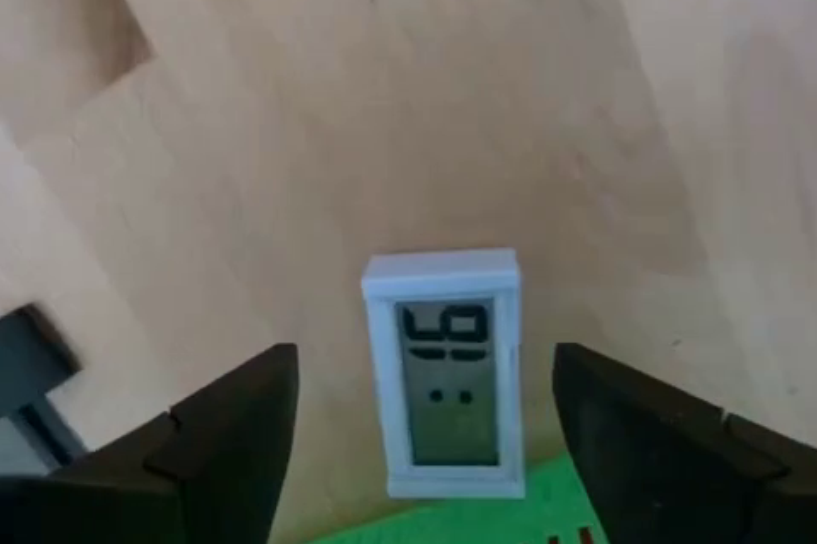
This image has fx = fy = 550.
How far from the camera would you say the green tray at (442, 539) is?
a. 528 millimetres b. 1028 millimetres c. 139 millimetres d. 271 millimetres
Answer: c
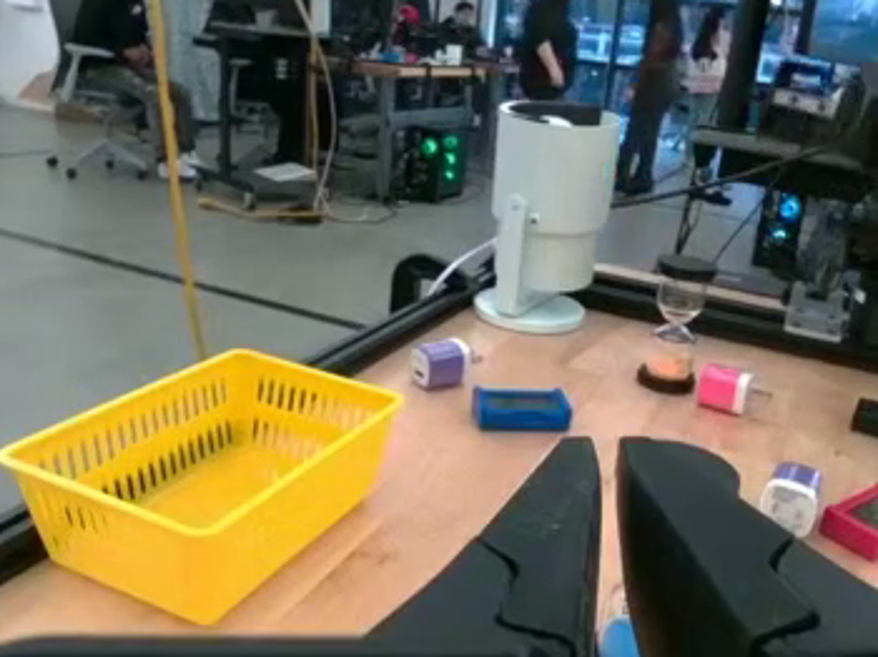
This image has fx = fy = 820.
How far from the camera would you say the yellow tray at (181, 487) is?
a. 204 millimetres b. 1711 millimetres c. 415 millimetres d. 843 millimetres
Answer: c
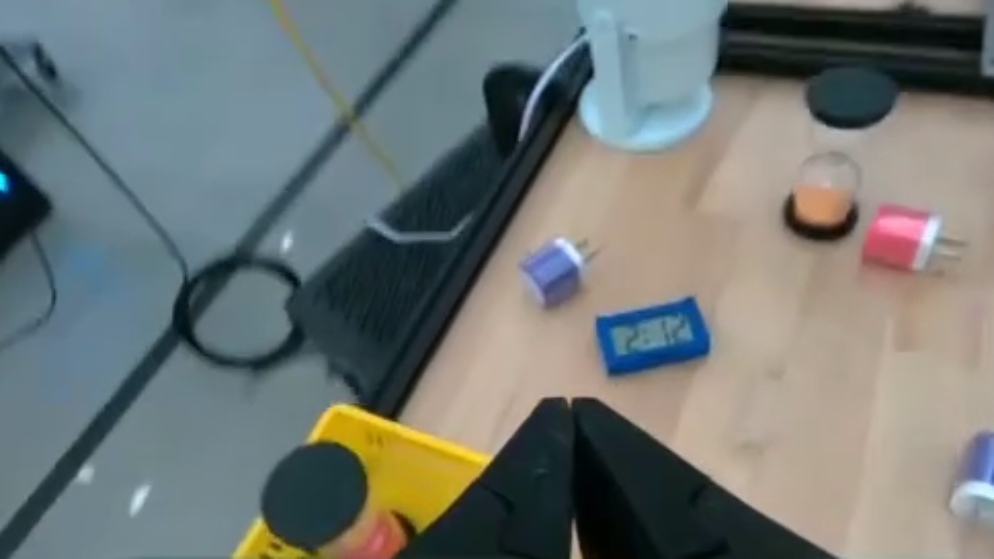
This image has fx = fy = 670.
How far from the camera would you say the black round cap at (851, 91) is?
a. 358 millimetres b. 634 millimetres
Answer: a
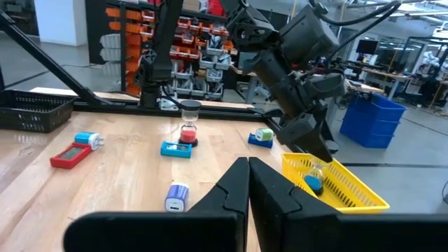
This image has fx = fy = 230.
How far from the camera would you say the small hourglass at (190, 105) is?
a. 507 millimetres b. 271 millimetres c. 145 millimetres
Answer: a
